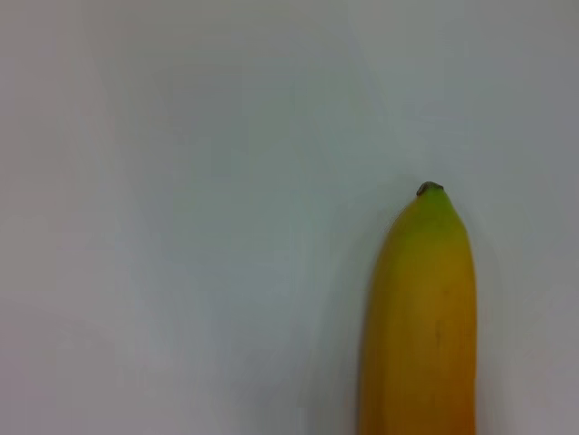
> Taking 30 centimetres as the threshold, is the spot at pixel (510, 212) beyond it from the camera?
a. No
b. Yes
a.
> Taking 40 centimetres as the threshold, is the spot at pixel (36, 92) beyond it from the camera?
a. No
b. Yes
a.
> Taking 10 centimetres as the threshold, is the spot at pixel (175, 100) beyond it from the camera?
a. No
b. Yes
b.
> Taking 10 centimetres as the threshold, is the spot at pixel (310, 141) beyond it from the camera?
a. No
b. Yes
b.
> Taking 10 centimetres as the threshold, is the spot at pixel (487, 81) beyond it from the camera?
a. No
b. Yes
b.
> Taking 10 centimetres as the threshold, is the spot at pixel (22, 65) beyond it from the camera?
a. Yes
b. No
a.
